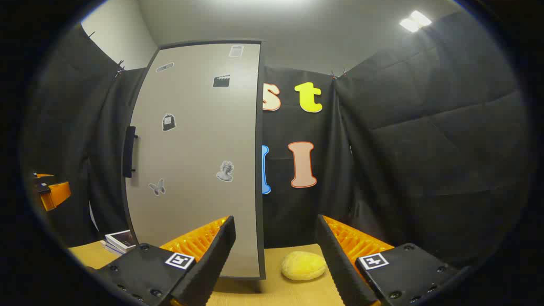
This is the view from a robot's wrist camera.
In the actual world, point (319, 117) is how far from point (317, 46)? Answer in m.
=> around 1.01 m
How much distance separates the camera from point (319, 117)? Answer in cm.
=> around 111 cm
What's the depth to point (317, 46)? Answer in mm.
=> around 1365 mm
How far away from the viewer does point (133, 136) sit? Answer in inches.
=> around 13 in
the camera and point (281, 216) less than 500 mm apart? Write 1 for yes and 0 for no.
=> 0
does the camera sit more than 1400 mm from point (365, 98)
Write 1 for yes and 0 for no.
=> 0
